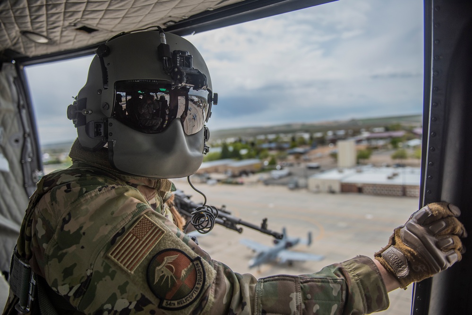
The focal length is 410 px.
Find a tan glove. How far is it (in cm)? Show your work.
Location: (424, 243)
Edges: (390, 272), (460, 213)
Apparent size = √((460 − 390)² + (272 − 213)²) = 92 px
Actual size ≈ 17.6 cm
Distance from the camera = focal length × actual size / apparent size = 410 × 17.6 / 92 = 78.4 cm
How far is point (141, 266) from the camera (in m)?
0.66
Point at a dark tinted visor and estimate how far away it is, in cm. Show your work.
Location: (159, 106)
Edges: (114, 101), (209, 111)
Apparent size = √((209 − 114)² + (111 − 101)²) = 96 px
Actual size ≈ 19.3 cm
Distance from the camera = focal length × actual size / apparent size = 410 × 19.3 / 96 = 82.4 cm
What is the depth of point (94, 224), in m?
0.67
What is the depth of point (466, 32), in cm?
85.8
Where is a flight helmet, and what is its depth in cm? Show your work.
Location: (147, 105)
Edges: (133, 31), (159, 177)
Apparent size = √((159 − 133)² + (177 − 31)²) = 148 px
Actual size ≈ 30.5 cm
Distance from the camera = focal length × actual size / apparent size = 410 × 30.5 / 148 = 84.5 cm
